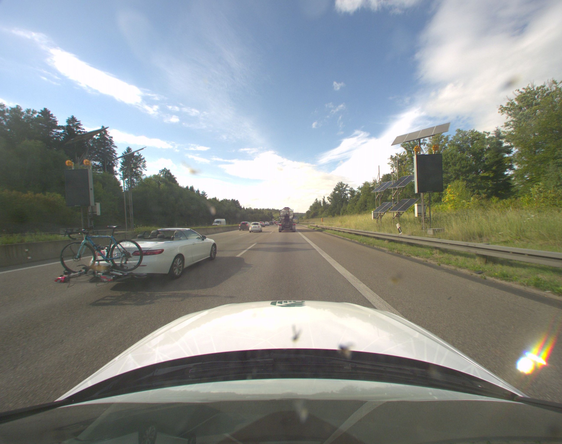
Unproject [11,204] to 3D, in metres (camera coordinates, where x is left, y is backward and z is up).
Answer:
(35.12, -26.97, 1.98)

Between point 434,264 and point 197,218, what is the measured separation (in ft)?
261

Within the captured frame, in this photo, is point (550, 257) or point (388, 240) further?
point (388, 240)

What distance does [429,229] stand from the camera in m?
11.0

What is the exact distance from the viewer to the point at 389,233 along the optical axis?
12294 millimetres

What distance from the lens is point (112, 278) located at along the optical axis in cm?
407

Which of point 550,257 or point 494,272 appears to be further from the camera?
point 494,272

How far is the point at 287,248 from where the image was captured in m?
11.7

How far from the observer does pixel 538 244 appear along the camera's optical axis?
7.74 m

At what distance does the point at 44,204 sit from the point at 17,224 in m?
6.25

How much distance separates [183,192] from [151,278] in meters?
69.1

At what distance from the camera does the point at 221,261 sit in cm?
824

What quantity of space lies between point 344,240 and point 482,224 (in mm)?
7594

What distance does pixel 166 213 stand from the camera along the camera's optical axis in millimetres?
54967

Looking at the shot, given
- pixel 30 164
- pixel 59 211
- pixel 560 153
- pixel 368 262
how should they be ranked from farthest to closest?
pixel 30 164, pixel 59 211, pixel 560 153, pixel 368 262

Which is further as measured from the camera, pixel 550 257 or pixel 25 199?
pixel 25 199

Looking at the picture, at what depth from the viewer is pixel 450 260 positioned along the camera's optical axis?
6.94 metres

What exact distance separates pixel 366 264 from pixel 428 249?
3.46m

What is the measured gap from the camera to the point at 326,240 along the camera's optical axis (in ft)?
54.0

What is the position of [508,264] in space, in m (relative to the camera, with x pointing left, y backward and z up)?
(-6.25, -5.87, -1.21)

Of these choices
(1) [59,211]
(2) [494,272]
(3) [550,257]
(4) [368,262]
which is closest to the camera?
(3) [550,257]

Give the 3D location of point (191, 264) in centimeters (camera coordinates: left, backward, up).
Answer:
(301, -678, -139)

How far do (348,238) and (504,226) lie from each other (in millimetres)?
9471
